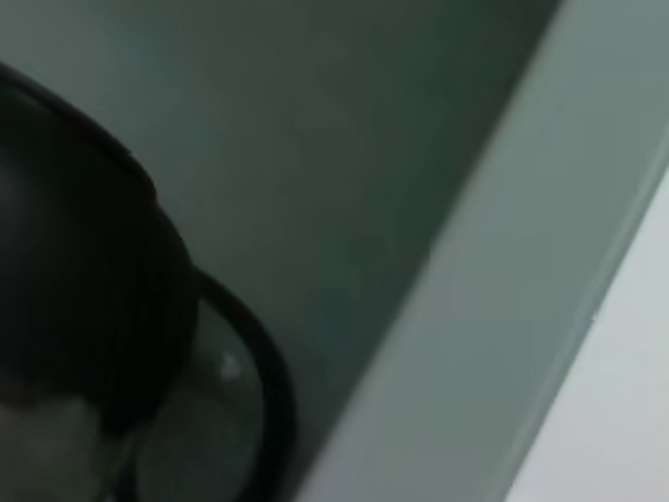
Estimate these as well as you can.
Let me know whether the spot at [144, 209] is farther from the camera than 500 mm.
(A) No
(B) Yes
A
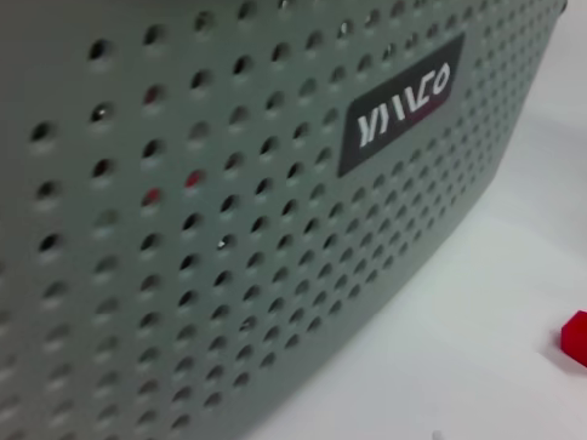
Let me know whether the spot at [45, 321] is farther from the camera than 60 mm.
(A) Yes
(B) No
A
